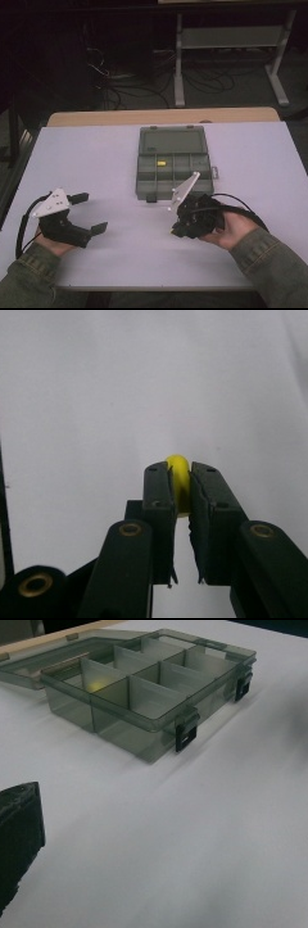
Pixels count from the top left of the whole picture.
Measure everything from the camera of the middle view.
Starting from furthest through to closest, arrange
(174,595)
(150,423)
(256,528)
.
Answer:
(150,423), (174,595), (256,528)

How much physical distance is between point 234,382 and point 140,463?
78 mm

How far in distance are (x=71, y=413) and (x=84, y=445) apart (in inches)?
0.92

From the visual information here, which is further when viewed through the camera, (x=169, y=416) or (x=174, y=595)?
(x=169, y=416)

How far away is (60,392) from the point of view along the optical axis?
181 millimetres

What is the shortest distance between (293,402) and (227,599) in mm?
122

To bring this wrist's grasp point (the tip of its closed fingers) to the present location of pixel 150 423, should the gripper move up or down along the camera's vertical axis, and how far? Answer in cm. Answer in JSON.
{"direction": "up", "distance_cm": 3.2}

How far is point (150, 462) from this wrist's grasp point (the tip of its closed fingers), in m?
0.058

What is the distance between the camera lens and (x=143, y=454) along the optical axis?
0.558 ft

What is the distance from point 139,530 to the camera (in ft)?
0.221

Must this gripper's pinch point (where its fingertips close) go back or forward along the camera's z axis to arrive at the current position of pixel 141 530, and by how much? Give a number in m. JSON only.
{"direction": "back", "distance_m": 0.045}

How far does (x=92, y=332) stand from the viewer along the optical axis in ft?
0.620

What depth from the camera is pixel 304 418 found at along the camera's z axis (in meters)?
0.170

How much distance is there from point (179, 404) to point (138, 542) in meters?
0.127

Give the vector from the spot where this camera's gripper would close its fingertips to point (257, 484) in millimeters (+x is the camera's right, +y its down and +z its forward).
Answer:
(53, 6, 51)

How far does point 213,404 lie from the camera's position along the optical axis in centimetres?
17.4

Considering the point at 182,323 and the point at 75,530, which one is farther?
the point at 182,323

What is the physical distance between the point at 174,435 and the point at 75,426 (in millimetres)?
62

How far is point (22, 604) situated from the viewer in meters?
0.049

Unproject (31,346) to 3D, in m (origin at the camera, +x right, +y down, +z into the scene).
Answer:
(-0.084, -0.080, 0.189)

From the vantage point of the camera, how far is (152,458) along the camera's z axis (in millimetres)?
169

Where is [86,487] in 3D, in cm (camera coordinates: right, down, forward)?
(-4.0, 1.4, 16.7)

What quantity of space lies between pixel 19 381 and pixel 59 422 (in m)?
0.042

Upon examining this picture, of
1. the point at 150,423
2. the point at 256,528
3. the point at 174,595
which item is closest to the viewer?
the point at 256,528

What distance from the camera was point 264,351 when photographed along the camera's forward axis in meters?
0.180

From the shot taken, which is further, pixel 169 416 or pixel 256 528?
pixel 169 416

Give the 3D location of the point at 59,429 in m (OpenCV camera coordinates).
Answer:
(-0.060, -0.022, 0.176)
